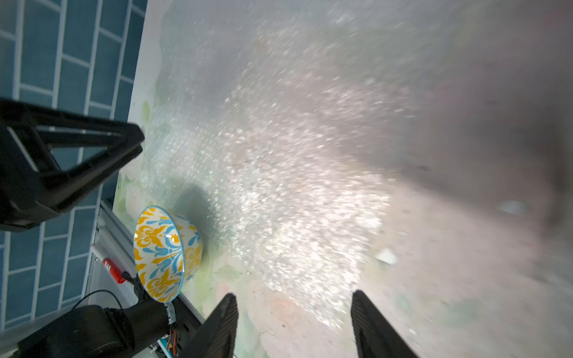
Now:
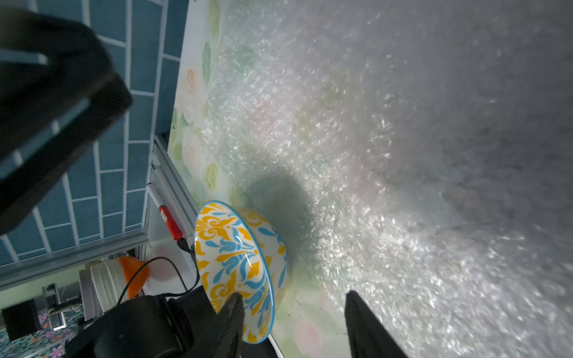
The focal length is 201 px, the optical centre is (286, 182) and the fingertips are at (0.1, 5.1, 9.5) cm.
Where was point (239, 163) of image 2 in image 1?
[166, 190]
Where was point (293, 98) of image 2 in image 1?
[191, 143]
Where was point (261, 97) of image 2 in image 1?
[176, 147]
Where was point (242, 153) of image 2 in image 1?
[168, 183]
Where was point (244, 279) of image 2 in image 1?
[175, 272]
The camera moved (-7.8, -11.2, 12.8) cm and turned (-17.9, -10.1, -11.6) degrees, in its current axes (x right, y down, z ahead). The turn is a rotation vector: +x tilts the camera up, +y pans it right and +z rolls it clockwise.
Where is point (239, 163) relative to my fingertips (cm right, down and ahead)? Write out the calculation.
Same point in image 1: (166, 190)
Lens distortion: small
Corrected for the turn = (166, 190) rotated by (17.9, 10.1, 11.6) degrees = (212, 108)
Disparity in y = 108 - 163 = -55 px
Pixels from centre = 108 - 182 = -74 px
Depth = (focal length × move down - pixels from centre × move ahead) / disparity = (201 × (-11.2) - (-74) × 12.8) / (-55) = (-2251.2 - (-947.2)) / (-55) = -1304 / (-55) = 23.7 cm
Right of the camera = (x - centre x) × depth / focal length = (239 - 286) × 23.7 / 201 = -5.5 cm
Down from the camera = (y - centre y) × depth / focal length = (163 - 182) × 23.7 / 201 = -2.2 cm
Offset = (right, down, depth) - fingertips = (-5.5, -2.2, 23.7) - (0.1, 5.1, 9.5) = (-5.6, -7.3, 14.2) cm
Between the fingers? no
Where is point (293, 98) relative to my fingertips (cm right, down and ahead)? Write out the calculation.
Same point in image 1: (191, 143)
Lens distortion: small
Corrected for the turn = (191, 143) rotated by (17.9, 10.1, 11.6) degrees = (239, 60)
Disparity in x = 239 - 293 = -54 px
Pixels from centre = 239 - 286 = -47 px
Depth = (focal length × move right - pixels from centre × move ahead) / disparity = (201 × (-7.8) - (-47) × 12.8) / (-54) = (-1567.8 - (-601.6)) / (-54) = -966.2 / (-54) = 17.9 cm
Right of the camera ≈ 0.6 cm
Down from the camera ≈ -7.0 cm
Offset = (right, down, depth) - fingertips = (0.6, -7.0, 17.9) - (0.1, 5.1, 9.5) = (0.5, -12.1, 8.4) cm
Between the fingers? no
